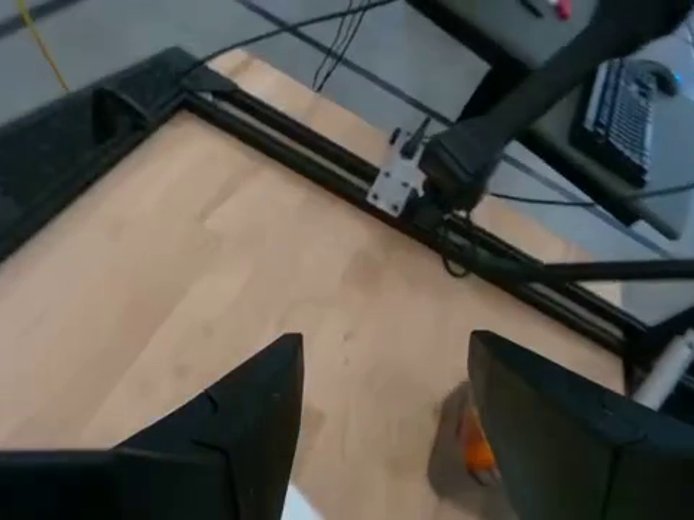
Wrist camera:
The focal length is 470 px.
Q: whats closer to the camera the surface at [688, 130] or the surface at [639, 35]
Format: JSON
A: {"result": "surface at [639, 35]"}
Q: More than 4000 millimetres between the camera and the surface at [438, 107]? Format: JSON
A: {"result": false}
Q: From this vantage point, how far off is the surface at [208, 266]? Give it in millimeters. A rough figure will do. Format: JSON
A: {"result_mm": 524}
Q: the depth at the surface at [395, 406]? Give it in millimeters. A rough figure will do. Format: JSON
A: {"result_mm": 511}
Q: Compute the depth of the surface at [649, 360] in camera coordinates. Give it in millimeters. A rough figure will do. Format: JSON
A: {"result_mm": 655}
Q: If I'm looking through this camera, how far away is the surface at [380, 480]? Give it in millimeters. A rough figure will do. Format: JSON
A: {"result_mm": 461}
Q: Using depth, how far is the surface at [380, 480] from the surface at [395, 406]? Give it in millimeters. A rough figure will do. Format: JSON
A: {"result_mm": 79}
